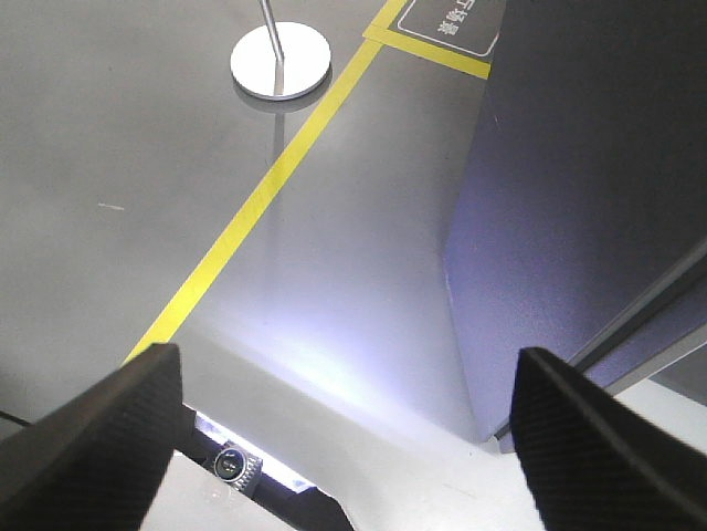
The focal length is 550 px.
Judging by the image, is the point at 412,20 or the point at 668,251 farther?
the point at 412,20

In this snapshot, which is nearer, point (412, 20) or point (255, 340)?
point (255, 340)

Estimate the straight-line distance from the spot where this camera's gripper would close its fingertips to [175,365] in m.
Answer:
0.04

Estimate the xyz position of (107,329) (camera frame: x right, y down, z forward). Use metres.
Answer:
(-0.532, 0.178, 1.191)

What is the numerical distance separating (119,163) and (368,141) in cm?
64.5

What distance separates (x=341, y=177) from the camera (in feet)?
4.43

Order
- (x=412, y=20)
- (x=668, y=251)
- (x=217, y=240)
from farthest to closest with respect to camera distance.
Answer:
(x=412, y=20) > (x=217, y=240) > (x=668, y=251)

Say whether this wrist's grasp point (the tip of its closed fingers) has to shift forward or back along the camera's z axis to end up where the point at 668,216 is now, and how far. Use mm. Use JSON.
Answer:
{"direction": "forward", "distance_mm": 254}

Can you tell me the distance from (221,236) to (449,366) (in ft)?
1.97

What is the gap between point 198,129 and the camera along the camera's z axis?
145.6 centimetres

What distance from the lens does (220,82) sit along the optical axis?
5.033 feet

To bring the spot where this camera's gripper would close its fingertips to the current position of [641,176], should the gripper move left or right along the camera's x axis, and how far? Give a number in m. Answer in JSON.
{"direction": "right", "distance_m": 0.211}

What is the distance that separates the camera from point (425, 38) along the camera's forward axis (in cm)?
156.2

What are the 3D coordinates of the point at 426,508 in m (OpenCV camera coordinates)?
(0.131, 0.468, 0.986)

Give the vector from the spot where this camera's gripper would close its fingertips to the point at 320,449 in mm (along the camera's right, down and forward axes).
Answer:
(-62, 355, 920)

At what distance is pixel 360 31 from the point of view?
1.60 metres

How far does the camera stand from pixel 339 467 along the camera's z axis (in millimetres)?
1024

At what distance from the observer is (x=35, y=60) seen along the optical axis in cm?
164.3

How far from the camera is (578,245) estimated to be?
1.684 ft

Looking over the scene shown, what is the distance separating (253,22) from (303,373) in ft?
3.57

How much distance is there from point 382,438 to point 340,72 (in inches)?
38.66

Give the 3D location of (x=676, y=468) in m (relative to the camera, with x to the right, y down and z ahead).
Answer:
(0.046, 0.032, 0.079)

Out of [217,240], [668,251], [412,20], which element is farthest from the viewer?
[412,20]

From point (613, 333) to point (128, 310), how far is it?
102.6cm

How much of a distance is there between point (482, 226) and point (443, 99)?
27.72 inches

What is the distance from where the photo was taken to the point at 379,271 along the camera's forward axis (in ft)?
3.99

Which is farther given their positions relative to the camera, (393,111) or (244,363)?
(393,111)
